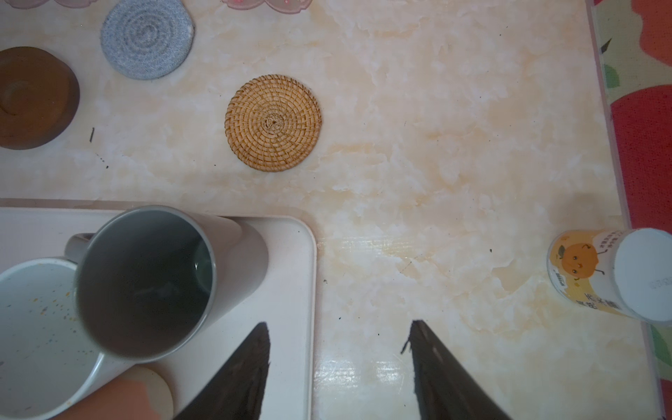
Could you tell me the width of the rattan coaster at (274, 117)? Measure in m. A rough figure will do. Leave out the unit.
0.11

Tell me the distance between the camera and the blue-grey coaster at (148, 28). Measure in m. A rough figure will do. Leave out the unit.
0.28

